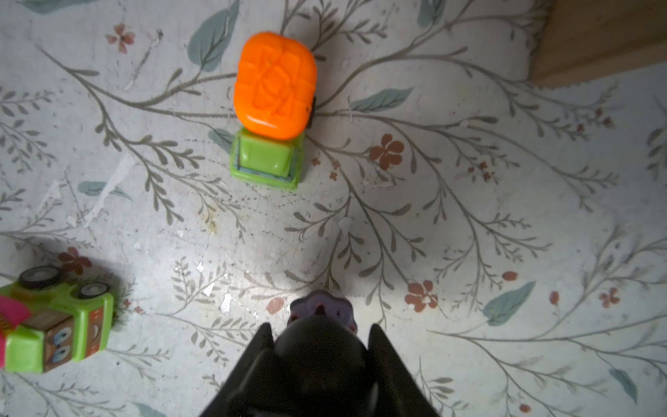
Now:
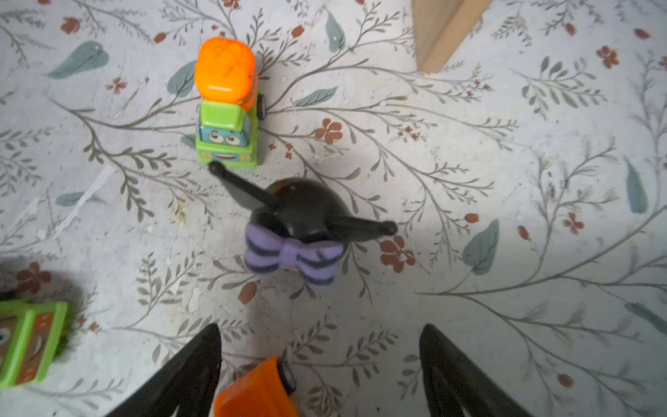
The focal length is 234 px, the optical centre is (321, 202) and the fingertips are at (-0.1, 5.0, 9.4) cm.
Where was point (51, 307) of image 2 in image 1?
[100, 303]
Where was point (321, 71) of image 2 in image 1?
[397, 58]
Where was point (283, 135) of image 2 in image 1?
[331, 149]
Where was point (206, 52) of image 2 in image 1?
[250, 66]
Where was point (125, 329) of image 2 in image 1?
[166, 316]
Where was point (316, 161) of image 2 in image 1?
[364, 188]
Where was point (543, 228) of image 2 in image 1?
[576, 297]
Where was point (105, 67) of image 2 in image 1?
[101, 3]
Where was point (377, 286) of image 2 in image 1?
[395, 319]
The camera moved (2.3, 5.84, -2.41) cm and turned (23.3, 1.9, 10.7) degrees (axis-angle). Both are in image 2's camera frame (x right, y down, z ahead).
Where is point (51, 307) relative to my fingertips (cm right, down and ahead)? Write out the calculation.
In image 1: (100, 303)
Lens distortion: small
Corrected for the turn = (100, 303) rotated by (-23.3, -1.9, -10.7) degrees = (33, 527)
Parallax in y = 527 - 307 = 220 px
Pixels from centre = 527 - 202 = 325 px
Depth = (focal length * move down - pixels from centre * move ahead) / parallax = (234 * 5.84 - 325 * (-2.41)) / 220 = (1366.56 - (-783.25)) / 220 = 2149.81 / 220 = 9.8 cm
Right of the camera ~ -11.3 cm
Down from the camera ~ 4.1 cm
Offset = (right, down, depth) - fingertips = (-11.3, 4.1, 9.8) - (-0.1, 5.0, 9.4) = (-11.2, -0.9, 0.4) cm
If I closed now, would that point be between the fingertips? no
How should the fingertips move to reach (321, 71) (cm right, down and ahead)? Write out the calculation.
In image 1: (397, 58)
Lens distortion: small
Corrected for the turn = (397, 58) rotated by (-23.3, -1.9, -10.7) degrees = (362, 159)
Parallax in y = 159 - 71 = 88 px
Pixels from centre = 159 - 202 = -43 px
Depth = (focal length * move down - pixels from centre * move ahead) / parallax = (234 * 5.84 - (-43) * (-2.41)) / 88 = (1366.56 - 103.63) / 88 = 1262.93 / 88 = 14.4 cm
Right of the camera ~ 0.0 cm
Down from the camera ~ -7.6 cm
Offset = (right, down, depth) - fingertips = (0.0, -7.6, 14.4) - (-0.1, 5.0, 9.4) = (0.1, -12.6, 5.0) cm
If I closed now, would that point be between the fingertips? no
